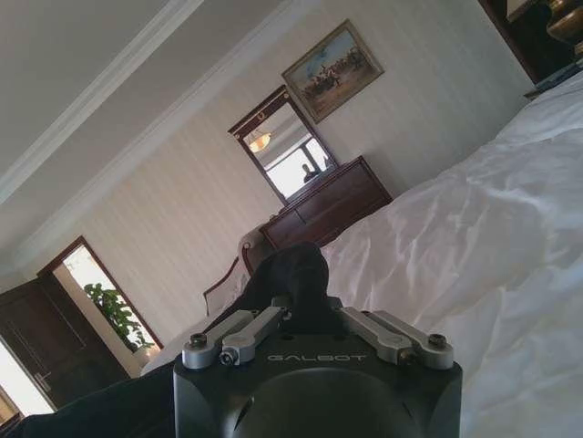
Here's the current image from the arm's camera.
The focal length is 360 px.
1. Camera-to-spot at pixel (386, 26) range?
The depth is 3.28 m.
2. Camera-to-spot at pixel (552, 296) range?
The depth is 0.44 m.
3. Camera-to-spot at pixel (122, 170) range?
The depth is 4.06 m.
